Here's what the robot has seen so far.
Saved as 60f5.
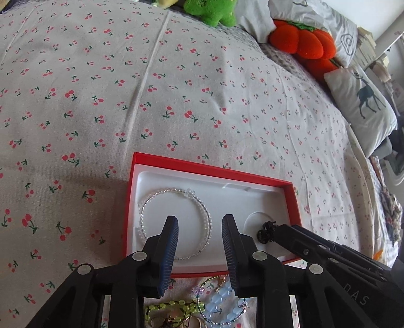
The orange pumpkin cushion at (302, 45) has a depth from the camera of 0.534 m.
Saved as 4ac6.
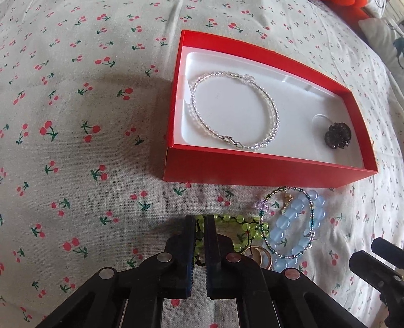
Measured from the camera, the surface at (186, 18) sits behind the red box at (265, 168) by 0.065 m.
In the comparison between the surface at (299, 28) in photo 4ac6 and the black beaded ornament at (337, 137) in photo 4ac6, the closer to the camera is the black beaded ornament at (337, 137) in photo 4ac6.
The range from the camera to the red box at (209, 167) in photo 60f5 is 0.167 m.
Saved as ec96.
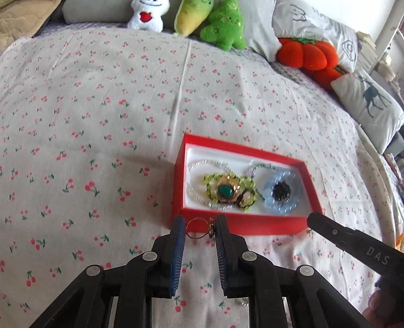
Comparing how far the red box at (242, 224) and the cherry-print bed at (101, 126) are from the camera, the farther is the cherry-print bed.
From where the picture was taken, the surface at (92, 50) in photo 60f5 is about 0.210 m away.
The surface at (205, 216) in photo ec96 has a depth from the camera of 0.166 m.
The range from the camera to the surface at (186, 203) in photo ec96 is 0.178 m.
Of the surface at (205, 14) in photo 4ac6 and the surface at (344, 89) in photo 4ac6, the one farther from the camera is the surface at (205, 14) in photo 4ac6.
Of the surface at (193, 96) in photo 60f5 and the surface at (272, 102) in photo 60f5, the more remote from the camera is the surface at (272, 102) in photo 60f5.
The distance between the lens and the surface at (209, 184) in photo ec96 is 0.194 m.
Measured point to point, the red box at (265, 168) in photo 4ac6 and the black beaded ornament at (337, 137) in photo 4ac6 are 0.090 m apart.
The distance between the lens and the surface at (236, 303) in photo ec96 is 0.162 m.
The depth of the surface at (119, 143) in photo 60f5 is 0.186 m.
